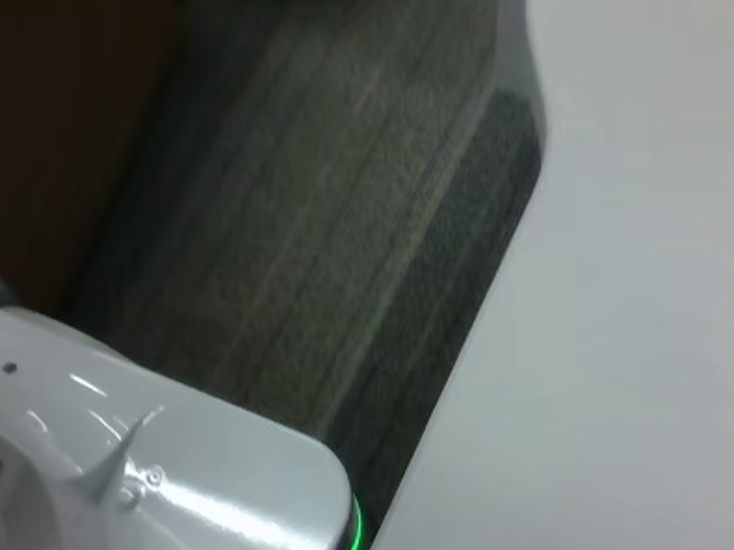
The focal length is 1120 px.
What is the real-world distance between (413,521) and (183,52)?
1.017 metres

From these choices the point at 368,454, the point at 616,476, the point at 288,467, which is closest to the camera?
the point at 616,476

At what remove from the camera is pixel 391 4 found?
1194mm

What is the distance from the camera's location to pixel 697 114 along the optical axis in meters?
0.271

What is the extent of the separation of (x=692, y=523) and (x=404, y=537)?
0.193 ft

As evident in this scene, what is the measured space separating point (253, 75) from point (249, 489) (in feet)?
1.939

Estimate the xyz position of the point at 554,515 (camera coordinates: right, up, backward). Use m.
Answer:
(0.039, -0.050, -0.232)

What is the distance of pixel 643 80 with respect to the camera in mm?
276

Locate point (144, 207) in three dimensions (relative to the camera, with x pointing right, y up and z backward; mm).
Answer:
(-220, 67, -1115)

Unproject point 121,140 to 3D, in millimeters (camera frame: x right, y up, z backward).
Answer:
(-235, 129, -1088)

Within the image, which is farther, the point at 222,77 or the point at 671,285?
the point at 222,77

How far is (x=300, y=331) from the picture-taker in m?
1.042

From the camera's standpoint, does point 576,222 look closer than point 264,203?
Yes

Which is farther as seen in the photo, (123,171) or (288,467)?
(123,171)

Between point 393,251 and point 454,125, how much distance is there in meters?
0.149

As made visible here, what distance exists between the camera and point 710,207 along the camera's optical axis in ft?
0.853

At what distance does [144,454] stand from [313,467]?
11.0 cm

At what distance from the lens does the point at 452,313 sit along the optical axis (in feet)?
3.377

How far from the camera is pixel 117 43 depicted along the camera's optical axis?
1046 millimetres

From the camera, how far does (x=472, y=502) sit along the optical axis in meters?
0.235

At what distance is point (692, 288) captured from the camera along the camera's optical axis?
0.252 metres

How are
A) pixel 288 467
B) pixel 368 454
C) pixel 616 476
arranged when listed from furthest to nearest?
pixel 368 454 > pixel 288 467 > pixel 616 476

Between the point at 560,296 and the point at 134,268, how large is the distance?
875 millimetres
